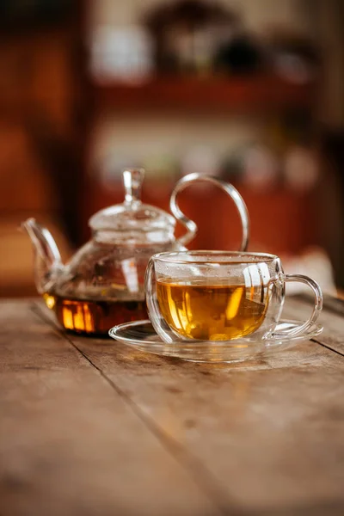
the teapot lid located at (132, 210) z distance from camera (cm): 99
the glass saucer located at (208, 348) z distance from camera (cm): 85
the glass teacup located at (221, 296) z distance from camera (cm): 87
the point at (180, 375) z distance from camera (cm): 83
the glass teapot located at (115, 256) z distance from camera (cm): 98
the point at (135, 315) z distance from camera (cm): 97
